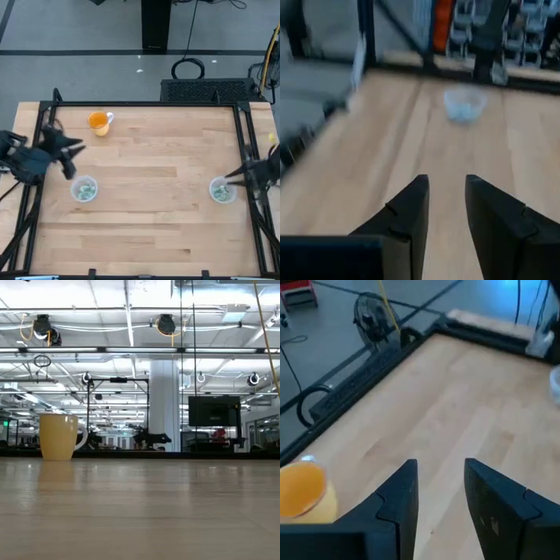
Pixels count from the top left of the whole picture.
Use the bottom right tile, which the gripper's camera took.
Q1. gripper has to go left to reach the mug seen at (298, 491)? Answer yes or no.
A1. Yes.

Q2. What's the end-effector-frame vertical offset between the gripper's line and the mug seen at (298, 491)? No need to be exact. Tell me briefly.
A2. Looks like 16 centimeters down.

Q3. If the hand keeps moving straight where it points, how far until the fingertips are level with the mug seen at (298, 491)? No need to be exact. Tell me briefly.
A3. 21 centimeters.

